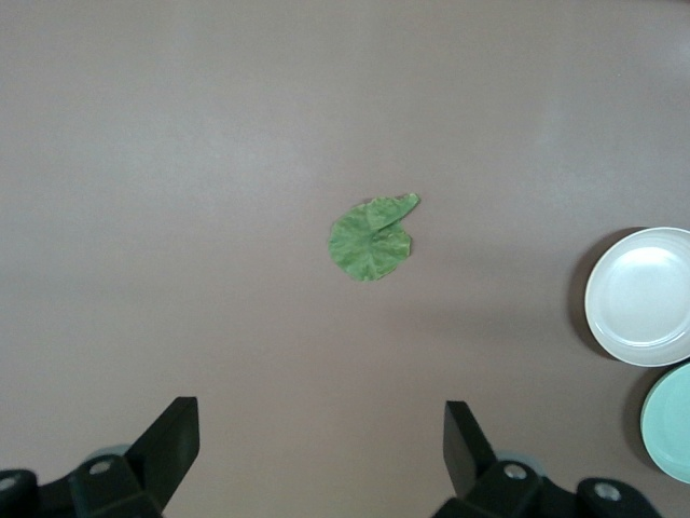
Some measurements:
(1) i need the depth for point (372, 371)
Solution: about 62.7 centimeters
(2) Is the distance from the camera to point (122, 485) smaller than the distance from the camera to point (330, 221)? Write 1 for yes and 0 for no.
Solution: 1
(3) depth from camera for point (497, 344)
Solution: about 61.7 centimeters
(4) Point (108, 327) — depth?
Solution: about 62.9 centimeters
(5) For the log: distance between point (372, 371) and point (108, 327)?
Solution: about 40.5 centimeters
